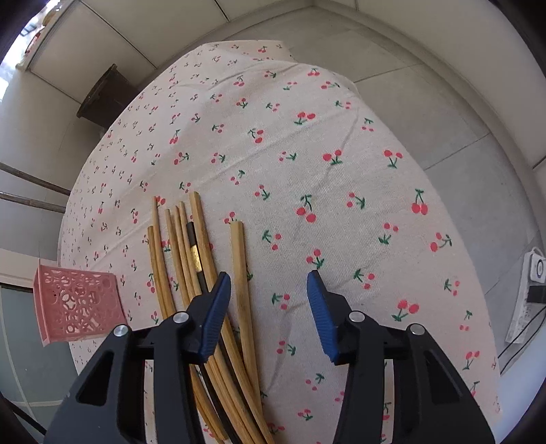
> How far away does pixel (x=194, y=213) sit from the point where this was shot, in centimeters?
15.6 cm.
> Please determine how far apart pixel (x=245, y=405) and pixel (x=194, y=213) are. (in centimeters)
15.3 cm.
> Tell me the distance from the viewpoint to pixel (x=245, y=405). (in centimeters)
11.1 cm.
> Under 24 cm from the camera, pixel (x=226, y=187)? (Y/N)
Y.
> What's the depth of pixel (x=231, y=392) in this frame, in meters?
0.113 m.
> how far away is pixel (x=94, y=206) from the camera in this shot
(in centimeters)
22.7 cm.
